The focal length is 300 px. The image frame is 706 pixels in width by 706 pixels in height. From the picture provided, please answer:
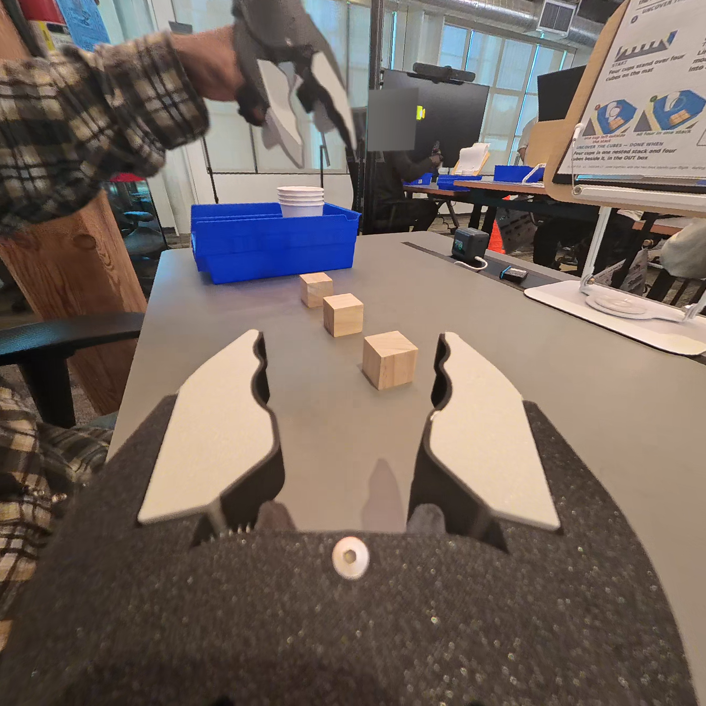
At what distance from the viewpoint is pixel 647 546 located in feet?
0.561

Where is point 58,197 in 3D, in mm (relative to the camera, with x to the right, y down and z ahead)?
(-338, -178, 339)

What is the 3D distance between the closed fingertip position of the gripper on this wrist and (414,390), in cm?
16.0

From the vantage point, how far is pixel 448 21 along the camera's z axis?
4.417 metres

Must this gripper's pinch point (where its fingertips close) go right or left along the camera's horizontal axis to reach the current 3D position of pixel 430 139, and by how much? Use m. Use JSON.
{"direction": "right", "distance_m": 1.063}

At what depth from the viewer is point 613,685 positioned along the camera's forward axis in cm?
3.8

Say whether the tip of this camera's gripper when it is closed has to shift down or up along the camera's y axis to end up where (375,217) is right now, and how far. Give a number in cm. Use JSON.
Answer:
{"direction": "up", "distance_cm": 113.2}

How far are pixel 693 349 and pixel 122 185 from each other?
3.612m

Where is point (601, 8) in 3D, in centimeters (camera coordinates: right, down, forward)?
(373.3, -518.0, 445.1)

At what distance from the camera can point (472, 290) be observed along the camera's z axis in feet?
1.688

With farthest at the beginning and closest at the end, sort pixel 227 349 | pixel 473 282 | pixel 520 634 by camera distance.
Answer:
pixel 473 282, pixel 227 349, pixel 520 634

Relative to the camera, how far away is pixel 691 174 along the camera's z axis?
1.091ft

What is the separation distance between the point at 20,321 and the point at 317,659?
2814mm

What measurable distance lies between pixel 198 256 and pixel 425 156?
4690 millimetres

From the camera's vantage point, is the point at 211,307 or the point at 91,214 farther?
the point at 91,214

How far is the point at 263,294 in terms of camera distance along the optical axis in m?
0.478

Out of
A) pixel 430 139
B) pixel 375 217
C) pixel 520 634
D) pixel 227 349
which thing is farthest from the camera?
pixel 430 139

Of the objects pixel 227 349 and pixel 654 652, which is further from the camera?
pixel 227 349

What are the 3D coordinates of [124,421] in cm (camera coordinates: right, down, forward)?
(-18.7, 5.6, 24.2)

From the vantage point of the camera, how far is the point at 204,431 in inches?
2.99

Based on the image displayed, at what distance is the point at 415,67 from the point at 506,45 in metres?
2.951

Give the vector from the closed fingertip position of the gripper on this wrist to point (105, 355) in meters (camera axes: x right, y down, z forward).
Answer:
(-0.641, 0.016, 0.624)

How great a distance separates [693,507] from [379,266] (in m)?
0.538

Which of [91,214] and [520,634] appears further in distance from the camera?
[91,214]

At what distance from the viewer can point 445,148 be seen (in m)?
4.226

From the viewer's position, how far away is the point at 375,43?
1110mm

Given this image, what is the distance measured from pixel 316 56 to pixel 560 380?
42.1 cm
